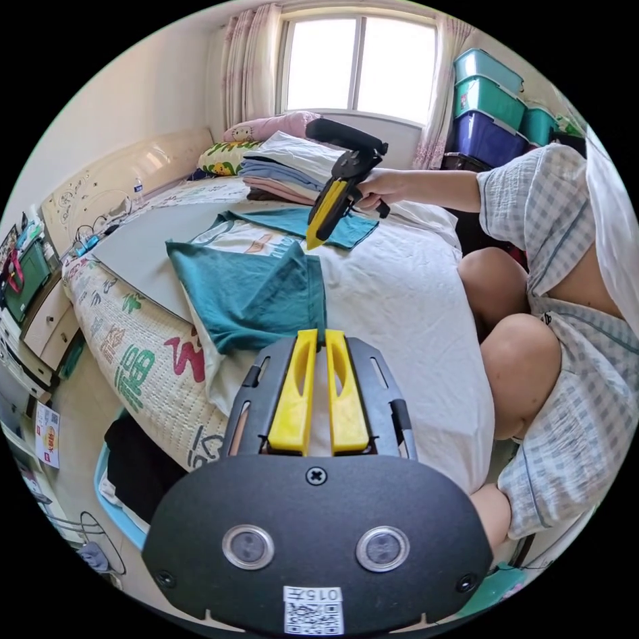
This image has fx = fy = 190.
Which is at less depth: the surface at <187, 457> or the surface at <230, 310>? Answer: surface at <187, 457>
Which of these two is further from the camera: the surface at <381, 432>, the surface at <339, 248>? Answer: surface at <339, 248>
Looking at this photo, what's the depth of the surface at <481, 392>? (in inches) Roughly is fine. Leave out the unit. Answer: 6
How far away from the viewer does the surface at <228, 362> sit? (in inches) Roughly is fine. Leave out the unit. Answer: 8
Straight-line distance, the surface at <481, 392> to the surface at <187, 457>? (in inches) Roughly is fine. Leave out the unit. Answer: 13
How far back from the lens is the surface at <443, 428>? (in inches) Roughly is fine. Leave out the unit. Answer: 5
